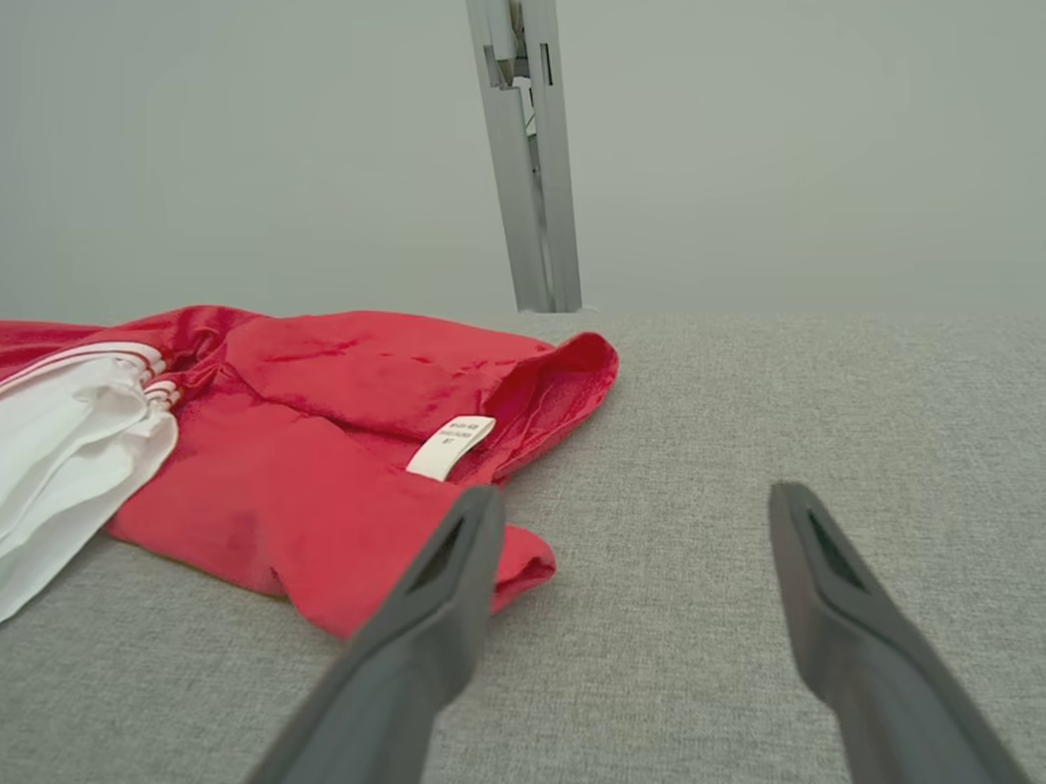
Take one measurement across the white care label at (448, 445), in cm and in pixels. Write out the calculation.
True span ~ 3.1 cm
Edges: (421, 474), (477, 416)
Span in the image = sqrt((477 - 421)**2 + (474 - 416)**2) = 81 px
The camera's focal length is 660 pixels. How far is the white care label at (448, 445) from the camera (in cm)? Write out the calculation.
Distance = focal length * true span / span in the image = 660 * 3.1 / 81 = 25.3 cm
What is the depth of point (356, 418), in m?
0.30
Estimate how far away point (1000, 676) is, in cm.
19.2
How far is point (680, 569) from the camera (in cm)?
23.1
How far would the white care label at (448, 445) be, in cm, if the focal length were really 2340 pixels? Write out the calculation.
Distance = focal length * true span / span in the image = 2340 * 3.1 / 81 = 89.6 cm
